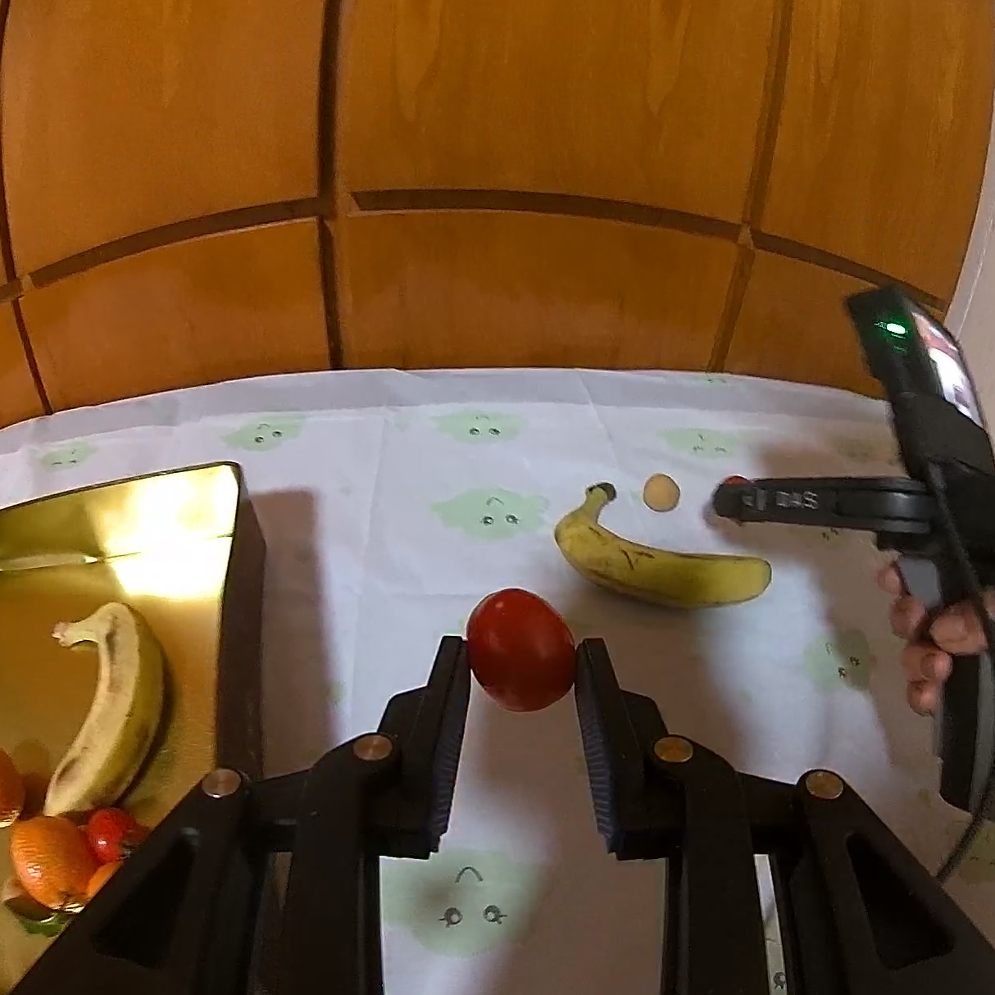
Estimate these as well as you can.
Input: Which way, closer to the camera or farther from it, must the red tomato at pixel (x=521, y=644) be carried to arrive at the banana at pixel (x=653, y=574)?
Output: farther
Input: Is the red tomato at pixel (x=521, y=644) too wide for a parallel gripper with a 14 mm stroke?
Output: yes
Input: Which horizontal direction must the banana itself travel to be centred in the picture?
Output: left
